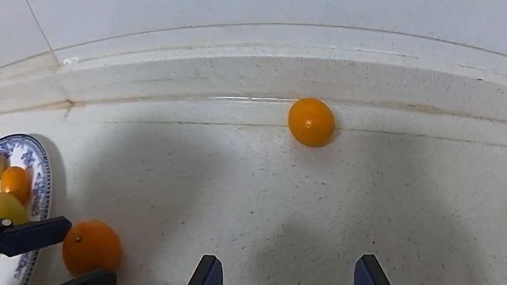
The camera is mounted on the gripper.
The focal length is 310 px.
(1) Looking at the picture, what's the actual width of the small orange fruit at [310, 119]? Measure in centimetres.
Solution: 3.2 centimetres.
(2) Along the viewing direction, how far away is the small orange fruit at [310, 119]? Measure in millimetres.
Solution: 204 millimetres.
